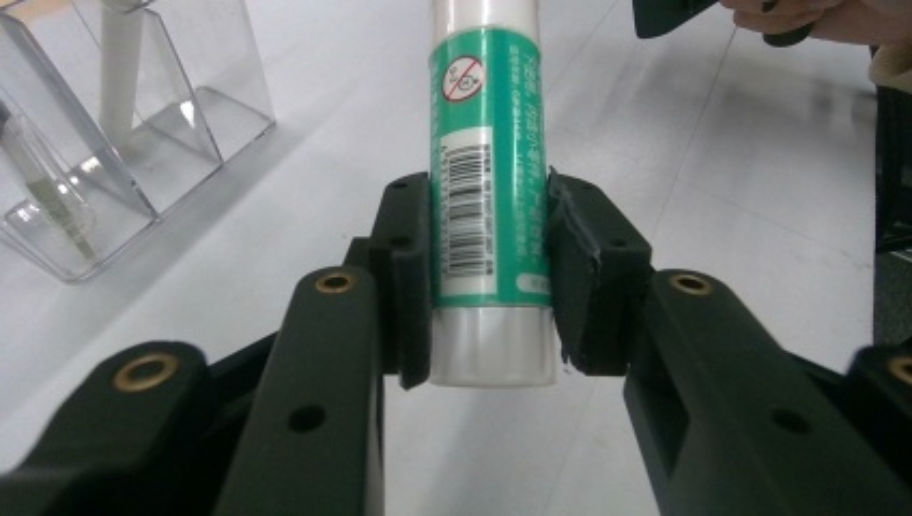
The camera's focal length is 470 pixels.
Where along the depth axis is the barcode label, counting from the camera?
A: 3.9 inches
B: 2.1 inches
Answer: A
Where along the depth axis is the glue stick at (491, 351), counting from the camera?
A: 2.3 inches
B: 3.6 inches
Answer: B
What length does the barcode label have?
A: 1.4 inches
B: 2.4 inches
Answer: A
need width of the barcode label
In inches, please.
Answer: 0.4 inches
Distance of the glue stick at (491, 351) relative to the barcode label at (467, 170)?
A: 2.6 inches
B: 1.5 inches
Answer: B
